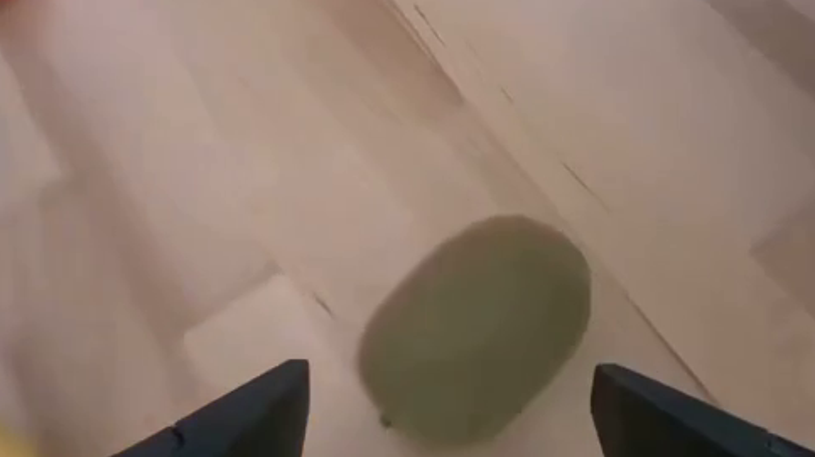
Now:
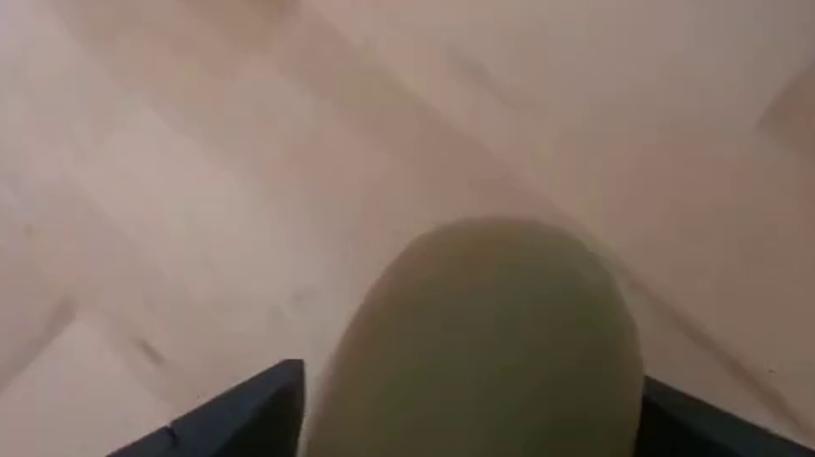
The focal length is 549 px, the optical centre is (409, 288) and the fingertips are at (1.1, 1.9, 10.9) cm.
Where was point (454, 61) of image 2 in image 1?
[558, 156]
